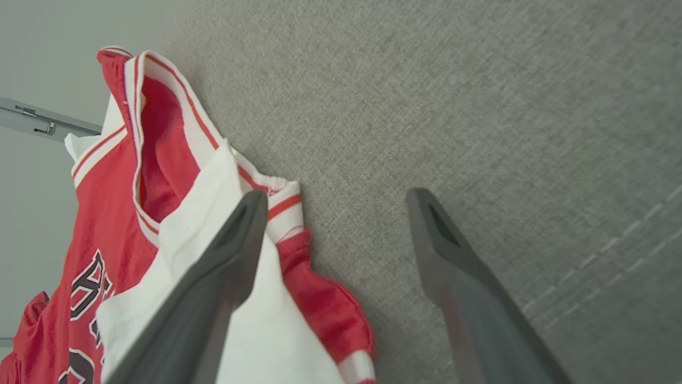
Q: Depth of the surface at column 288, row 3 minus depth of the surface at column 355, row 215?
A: ~33 mm.
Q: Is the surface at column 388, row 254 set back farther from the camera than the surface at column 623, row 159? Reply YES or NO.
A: YES.
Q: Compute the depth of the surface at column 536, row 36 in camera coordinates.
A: ~91 mm.
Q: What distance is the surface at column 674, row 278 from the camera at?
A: ~82 mm.
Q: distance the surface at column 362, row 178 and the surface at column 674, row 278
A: ~83 mm.
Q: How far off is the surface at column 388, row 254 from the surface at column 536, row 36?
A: ~75 mm.
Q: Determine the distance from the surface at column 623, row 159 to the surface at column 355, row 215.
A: ~74 mm.
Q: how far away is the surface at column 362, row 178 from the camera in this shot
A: ~122 mm.
